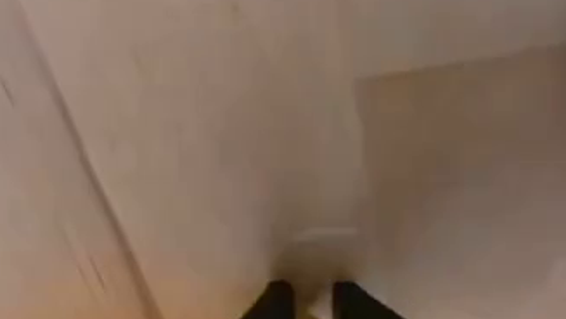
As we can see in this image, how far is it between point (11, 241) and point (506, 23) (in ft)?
0.29

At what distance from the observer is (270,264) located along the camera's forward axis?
0.319 feet

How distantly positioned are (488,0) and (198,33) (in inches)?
1.47

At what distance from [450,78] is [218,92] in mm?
32

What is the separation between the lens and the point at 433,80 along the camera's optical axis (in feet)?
0.25

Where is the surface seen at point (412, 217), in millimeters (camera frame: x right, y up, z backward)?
(20, -9, -90)

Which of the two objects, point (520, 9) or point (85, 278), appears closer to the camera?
point (520, 9)

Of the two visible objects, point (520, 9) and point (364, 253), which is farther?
point (364, 253)

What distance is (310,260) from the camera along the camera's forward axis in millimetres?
96

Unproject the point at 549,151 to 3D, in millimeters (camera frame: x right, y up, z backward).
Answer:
(38, 1, -82)

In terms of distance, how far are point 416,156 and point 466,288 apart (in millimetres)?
28

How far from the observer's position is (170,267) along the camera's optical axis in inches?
3.94

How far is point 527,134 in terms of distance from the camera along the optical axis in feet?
0.26

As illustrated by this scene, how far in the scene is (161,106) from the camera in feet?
0.27

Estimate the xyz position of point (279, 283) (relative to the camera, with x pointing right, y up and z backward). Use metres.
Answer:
(-0.001, -0.022, -0.100)

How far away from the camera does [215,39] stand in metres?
0.08

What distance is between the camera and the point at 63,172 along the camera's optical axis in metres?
0.09

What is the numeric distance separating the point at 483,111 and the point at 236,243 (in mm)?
44

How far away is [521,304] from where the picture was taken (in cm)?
9.7
